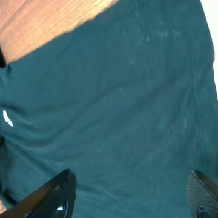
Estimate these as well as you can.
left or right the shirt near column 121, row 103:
Left
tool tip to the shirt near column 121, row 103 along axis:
7.2 in
